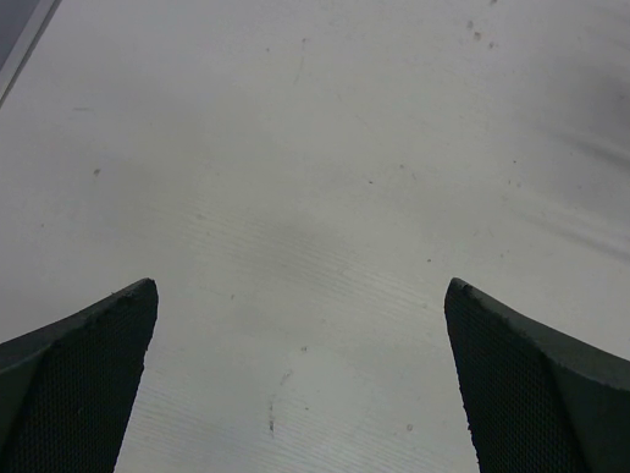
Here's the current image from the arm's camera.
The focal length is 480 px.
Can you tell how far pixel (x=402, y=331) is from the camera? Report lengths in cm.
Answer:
approximately 34.0 centimetres
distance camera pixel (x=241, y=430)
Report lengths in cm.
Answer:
approximately 31.9 centimetres
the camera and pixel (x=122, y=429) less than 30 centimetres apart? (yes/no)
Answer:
yes
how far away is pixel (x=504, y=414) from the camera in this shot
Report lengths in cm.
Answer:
approximately 9.6 centimetres
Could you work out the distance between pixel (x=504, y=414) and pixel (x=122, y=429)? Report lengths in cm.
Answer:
approximately 9.8 centimetres
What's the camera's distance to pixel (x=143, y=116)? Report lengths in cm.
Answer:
approximately 34.6 centimetres
